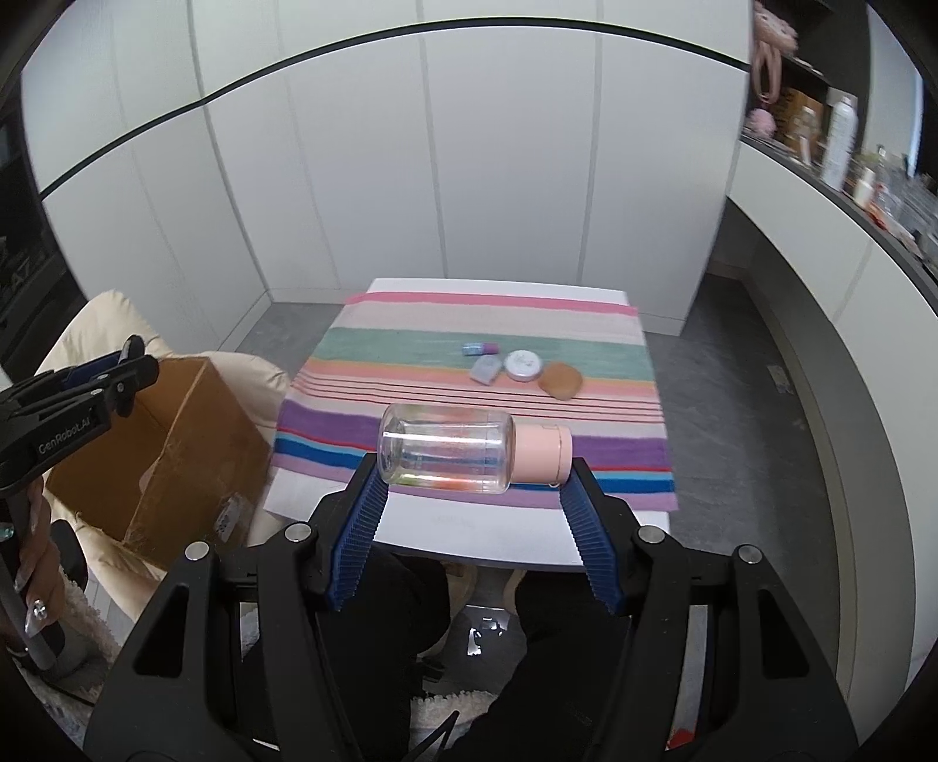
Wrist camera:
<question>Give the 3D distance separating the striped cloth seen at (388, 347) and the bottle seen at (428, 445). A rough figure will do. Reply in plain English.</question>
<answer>Straight-line distance, the striped cloth seen at (388, 347) to the bottle seen at (428, 445): 517 mm.</answer>
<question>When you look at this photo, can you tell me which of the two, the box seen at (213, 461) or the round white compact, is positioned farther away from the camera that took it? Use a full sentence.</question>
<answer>Between the box seen at (213, 461) and the round white compact, the one lying at greater depth is the round white compact.</answer>
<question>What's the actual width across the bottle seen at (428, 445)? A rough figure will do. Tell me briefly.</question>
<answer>Width-wise, the bottle seen at (428, 445) comes in at 28 mm.</answer>
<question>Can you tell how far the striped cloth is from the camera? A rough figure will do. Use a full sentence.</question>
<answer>In camera coordinates, the striped cloth has a depth of 612 mm.</answer>
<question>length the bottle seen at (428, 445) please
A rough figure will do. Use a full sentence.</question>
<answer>Judging from the image, the bottle seen at (428, 445) is about 63 mm long.</answer>
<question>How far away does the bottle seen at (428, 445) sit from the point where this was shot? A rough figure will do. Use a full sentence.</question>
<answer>The bottle seen at (428, 445) has a depth from the camera of 115 mm.</answer>
